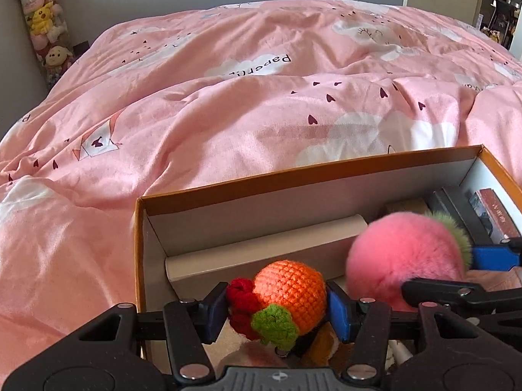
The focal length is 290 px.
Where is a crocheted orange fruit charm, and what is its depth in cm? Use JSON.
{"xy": [276, 308], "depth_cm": 12.3}
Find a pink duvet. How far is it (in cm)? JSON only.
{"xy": [325, 61], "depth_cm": 49.4}
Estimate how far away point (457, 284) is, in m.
0.122
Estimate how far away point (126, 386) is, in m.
0.050
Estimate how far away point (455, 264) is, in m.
0.148
